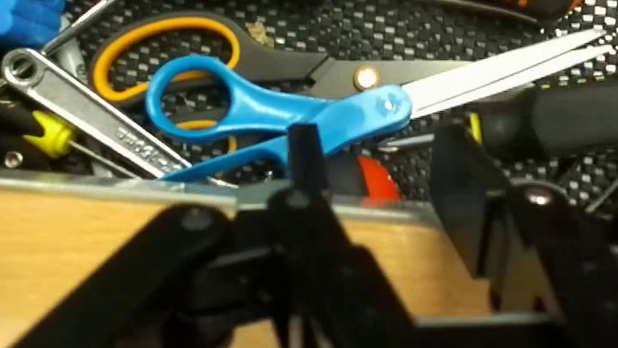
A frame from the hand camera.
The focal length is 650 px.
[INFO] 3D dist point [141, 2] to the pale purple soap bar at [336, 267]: not in frame
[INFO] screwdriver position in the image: [570, 119]
